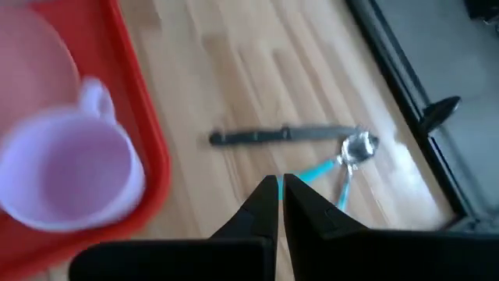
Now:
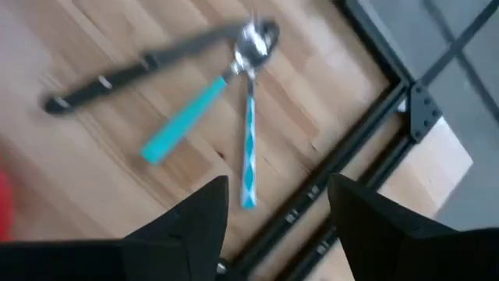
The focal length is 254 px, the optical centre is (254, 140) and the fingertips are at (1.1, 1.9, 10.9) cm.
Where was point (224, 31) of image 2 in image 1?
[340, 130]
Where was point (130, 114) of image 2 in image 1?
[258, 164]
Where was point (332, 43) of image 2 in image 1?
[412, 166]
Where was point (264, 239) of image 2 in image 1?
out of view
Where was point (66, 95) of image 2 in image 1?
[226, 134]
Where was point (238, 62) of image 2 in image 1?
[343, 156]
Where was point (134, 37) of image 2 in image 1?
[279, 114]
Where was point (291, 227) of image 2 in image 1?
out of view
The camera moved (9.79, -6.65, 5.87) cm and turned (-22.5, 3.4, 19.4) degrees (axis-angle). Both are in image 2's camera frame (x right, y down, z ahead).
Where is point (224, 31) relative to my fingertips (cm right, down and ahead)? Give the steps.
Same point in image 1: (340, 130)
Lens distortion: small
With the camera's turn undone = (340, 130) rotated by (22.5, -3.4, -19.4) degrees = (306, -4)
Shift in x = 306 - 224 = 82 px
Pixels from centre = 306 - 254 = 52 px
Depth = (focal length * move right - pixels from centre * move ahead) / shift = (254 * 9.79 - 52 * 5.87) / 82 = (2486.66 - 305.24) / 82 = 2181.42 / 82 = 26.6 cm
Right of the camera = (x - centre x) * depth / focal length = (224 - 254) * 26.6 / 254 = -3.1 cm
Down from the camera = (y - centre y) * depth / focal length = (31 - 140) * 26.6 / 254 = -11.4 cm
Offset = (right, down, depth) - fingertips = (-3.1, -11.4, 26.6) - (1.1, 1.9, 10.9) = (-4.2, -13.3, 15.7) cm
Between the fingers? no
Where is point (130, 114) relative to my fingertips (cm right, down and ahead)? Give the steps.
Same point in image 1: (258, 164)
Lens distortion: small
With the camera's turn undone = (258, 164) rotated by (22.5, -3.4, -19.4) degrees = (234, 64)
Shift in x = 234 - 130 = 104 px
Pixels from centre = 234 - 254 = -20 px
Depth = (focal length * move right - pixels from centre * move ahead) / shift = (254 * 9.79 - (-20) * 5.87) / 104 = (2486.66 - (-117.4)) / 104 = 2604.06 / 104 = 25.0 cm
Right of the camera = (x - centre x) * depth / focal length = (130 - 254) * 25.0 / 254 = -12.2 cm
Down from the camera = (y - centre y) * depth / focal length = (114 - 140) * 25.0 / 254 = -2.6 cm
Offset = (right, down, depth) - fingertips = (-12.2, -2.6, 25.0) - (1.1, 1.9, 10.9) = (-13.3, -4.5, 14.1) cm
Between the fingers? no
